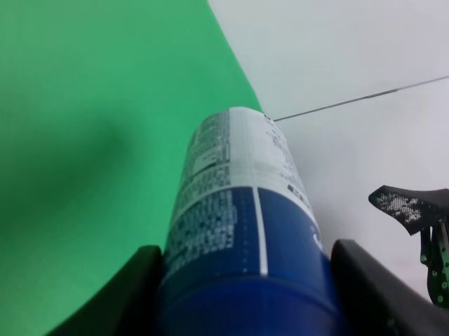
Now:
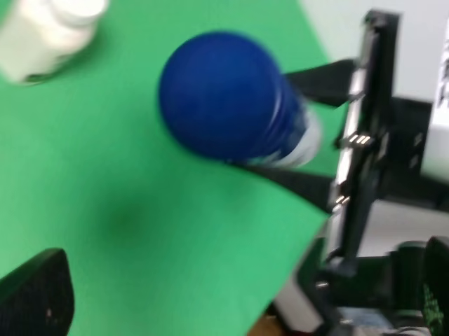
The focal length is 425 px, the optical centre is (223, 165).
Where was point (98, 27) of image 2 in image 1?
out of view
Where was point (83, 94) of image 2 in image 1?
out of view
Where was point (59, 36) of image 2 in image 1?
out of view
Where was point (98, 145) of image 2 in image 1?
out of view
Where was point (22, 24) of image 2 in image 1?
out of view
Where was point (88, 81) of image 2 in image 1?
out of view
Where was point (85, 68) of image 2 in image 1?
out of view
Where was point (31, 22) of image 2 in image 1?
out of view
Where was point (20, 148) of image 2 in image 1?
out of view
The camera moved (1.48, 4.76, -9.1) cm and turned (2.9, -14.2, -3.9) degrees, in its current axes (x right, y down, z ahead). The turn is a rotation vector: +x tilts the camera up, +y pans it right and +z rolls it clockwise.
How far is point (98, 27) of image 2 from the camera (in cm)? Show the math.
In image 1: out of view, so can't triangulate
Depth by eye: about 46.7 cm
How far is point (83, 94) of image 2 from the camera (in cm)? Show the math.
In image 1: out of view, so can't triangulate
Depth by eye: about 44.7 cm
